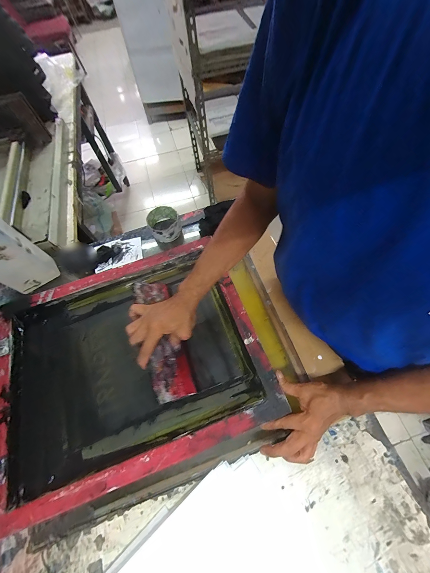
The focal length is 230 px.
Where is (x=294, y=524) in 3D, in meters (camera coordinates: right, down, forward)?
(0.127, 0.381, 0.362)

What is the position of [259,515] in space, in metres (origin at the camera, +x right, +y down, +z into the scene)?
(0.073, 0.376, 0.372)

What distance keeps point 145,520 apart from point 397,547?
392 mm

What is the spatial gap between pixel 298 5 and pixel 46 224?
0.716 m

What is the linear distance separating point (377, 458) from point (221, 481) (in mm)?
272

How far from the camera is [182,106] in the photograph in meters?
2.074

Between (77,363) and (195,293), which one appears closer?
(195,293)

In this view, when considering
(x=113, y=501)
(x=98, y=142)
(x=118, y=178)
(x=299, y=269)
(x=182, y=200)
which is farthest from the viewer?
(x=182, y=200)

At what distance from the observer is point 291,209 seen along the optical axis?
0.267 metres

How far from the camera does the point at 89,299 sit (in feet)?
1.753

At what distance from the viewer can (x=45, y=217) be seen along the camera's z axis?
654 millimetres

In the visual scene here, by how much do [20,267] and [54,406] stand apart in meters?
0.307

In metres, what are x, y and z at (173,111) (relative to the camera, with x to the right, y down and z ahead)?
(-0.378, -1.595, 2.072)

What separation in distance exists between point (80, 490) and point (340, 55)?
0.608m

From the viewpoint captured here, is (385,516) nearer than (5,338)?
Yes

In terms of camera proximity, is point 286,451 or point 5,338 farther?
point 5,338

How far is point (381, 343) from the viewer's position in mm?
260

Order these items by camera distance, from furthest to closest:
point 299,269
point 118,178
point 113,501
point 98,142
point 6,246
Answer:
point 118,178, point 98,142, point 6,246, point 113,501, point 299,269

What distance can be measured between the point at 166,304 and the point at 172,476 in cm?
30.0

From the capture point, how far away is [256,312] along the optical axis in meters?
0.548

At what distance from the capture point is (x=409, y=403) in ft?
1.086

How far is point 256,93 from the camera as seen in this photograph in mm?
250

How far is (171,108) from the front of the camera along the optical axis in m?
2.052
